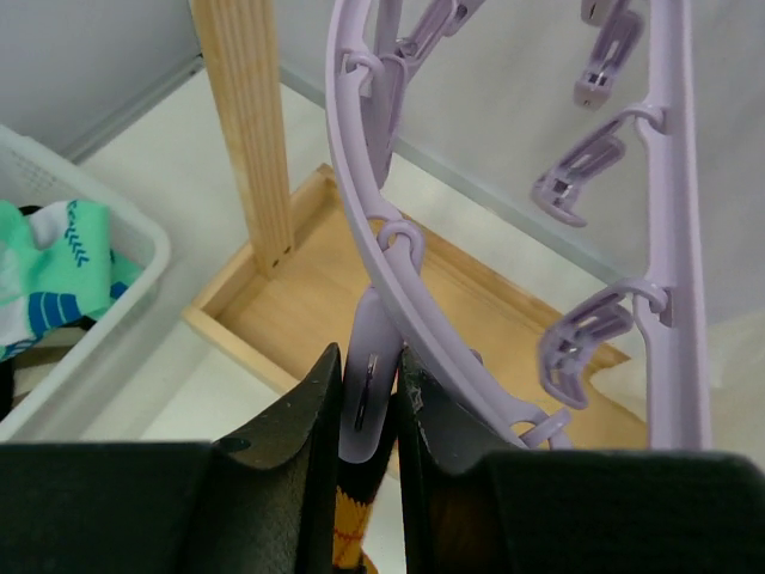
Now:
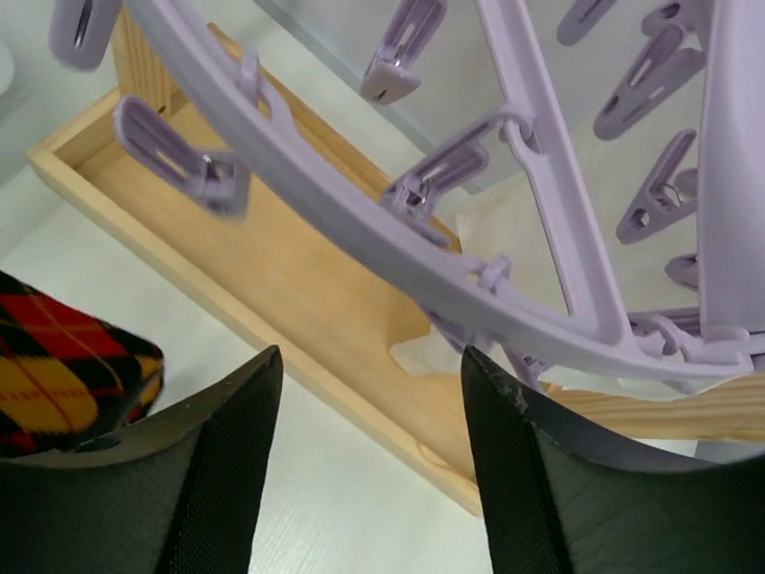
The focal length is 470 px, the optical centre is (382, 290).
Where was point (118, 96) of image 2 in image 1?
[251, 249]
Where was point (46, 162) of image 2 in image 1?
[195, 319]
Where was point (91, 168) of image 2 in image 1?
[231, 313]
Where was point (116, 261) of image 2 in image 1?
[257, 398]
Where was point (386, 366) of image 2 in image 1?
hidden
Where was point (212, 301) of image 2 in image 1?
hidden
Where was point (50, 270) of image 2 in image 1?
[203, 413]
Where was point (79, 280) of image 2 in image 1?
[227, 420]
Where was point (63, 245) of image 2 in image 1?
[213, 388]
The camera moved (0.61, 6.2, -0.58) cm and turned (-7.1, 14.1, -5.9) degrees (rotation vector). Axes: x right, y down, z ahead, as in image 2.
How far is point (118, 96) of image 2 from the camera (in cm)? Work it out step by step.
In image 1: (251, 249)
Lens distortion: small
With the camera's turn undone = (251, 249) rotated by (7.1, -14.1, 5.9) degrees = (119, 160)
Shift in y = 160 − 96 = 64 px
Pixels from centre = 160 − 290 = -130 px
Depth = (focal length × move down − pixels from centre × move ahead) ÷ shift = (470 × 6.2 − (-130) × (-0.58)) ÷ 64 = (2914 − 75.4) ÷ 64 = 2838.6 ÷ 64 = 44.4 cm
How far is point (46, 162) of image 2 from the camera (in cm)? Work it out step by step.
In image 1: (195, 319)
Lens distortion: small
With the camera's turn undone = (195, 319) rotated by (7.1, -14.1, 5.9) degrees = (43, 232)
Shift in y = 232 − 162 = 70 px
Pixels from centre = 232 − 290 = -58 px
Depth = (focal length × move down − pixels from centre × move ahead) ÷ shift = (470 × 6.2 − (-58) × (-0.58)) ÷ 70 = (2914 − 33.64) ÷ 70 = 2880.36 ÷ 70 = 41.1 cm
